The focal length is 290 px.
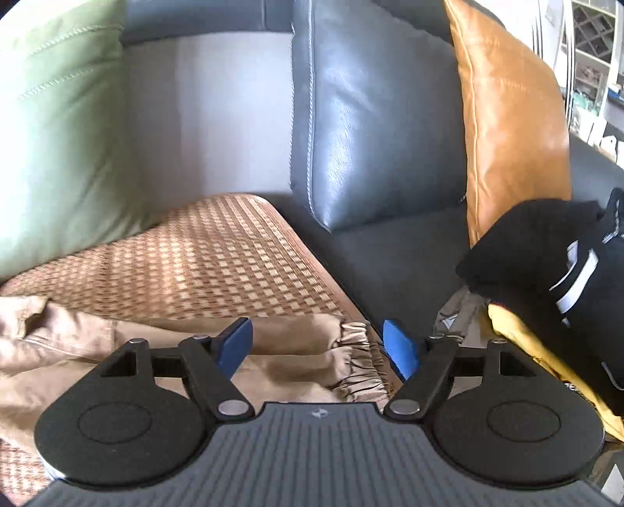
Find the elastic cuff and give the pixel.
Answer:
[351, 359]

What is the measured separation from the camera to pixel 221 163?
0.54 metres

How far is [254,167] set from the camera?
0.56 m

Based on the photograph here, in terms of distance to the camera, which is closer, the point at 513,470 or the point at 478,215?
the point at 513,470

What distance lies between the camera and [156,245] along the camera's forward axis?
379 mm

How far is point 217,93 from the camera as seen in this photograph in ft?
1.51

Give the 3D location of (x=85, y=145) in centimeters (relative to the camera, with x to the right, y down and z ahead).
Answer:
(-33.4, -17.2, 28.9)

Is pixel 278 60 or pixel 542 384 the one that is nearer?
pixel 542 384

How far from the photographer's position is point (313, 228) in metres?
0.45

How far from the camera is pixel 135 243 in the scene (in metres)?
0.38

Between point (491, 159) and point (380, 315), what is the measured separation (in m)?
0.23

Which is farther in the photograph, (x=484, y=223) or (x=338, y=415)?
(x=484, y=223)

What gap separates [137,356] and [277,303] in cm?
21.4

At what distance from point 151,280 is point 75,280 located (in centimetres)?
13.5

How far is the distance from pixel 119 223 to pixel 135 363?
38.8 cm

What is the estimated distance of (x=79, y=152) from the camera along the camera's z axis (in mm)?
284

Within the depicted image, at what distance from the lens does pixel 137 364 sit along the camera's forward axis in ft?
0.23

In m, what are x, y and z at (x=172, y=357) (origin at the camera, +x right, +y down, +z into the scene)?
(-0.047, 0.029, 0.082)
